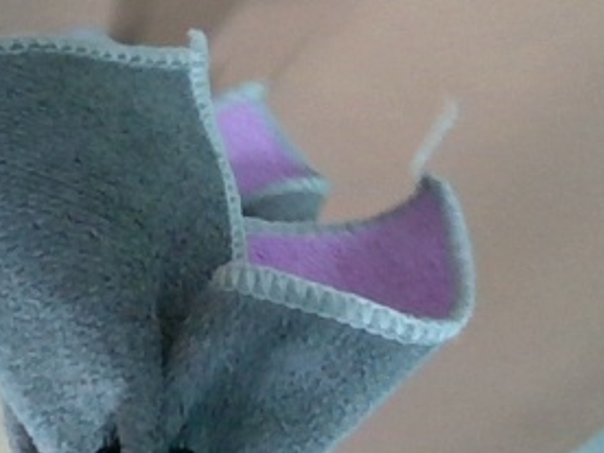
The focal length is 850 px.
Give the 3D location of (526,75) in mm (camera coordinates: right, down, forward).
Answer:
(92, -63, 360)

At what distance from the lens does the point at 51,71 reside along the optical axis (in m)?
0.15

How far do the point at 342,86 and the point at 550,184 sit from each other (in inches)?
5.59

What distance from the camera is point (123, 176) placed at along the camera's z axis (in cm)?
15.2

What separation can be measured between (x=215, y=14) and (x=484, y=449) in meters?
0.45

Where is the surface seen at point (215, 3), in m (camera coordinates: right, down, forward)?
(-0.030, -0.076, 0.285)

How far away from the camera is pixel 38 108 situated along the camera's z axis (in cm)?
14.9

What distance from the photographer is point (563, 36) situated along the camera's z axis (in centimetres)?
34.9

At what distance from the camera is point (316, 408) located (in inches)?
6.01

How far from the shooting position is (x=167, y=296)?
0.15 meters

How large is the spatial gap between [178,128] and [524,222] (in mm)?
314

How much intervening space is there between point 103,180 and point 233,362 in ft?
0.13

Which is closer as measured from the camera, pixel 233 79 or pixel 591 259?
pixel 233 79

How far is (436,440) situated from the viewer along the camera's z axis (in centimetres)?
60.6

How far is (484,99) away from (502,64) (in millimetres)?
18

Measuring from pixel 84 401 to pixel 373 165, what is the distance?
0.24m

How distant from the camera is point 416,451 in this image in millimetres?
613

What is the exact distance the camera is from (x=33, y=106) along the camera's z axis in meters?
0.15

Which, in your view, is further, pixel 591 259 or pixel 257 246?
pixel 591 259

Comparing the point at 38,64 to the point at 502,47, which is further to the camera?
the point at 502,47

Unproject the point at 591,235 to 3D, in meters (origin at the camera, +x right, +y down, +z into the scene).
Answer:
(0.151, 0.004, 0.467)

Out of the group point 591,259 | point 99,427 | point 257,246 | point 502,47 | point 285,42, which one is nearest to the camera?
point 99,427

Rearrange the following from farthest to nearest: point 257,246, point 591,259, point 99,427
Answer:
point 591,259 > point 257,246 > point 99,427
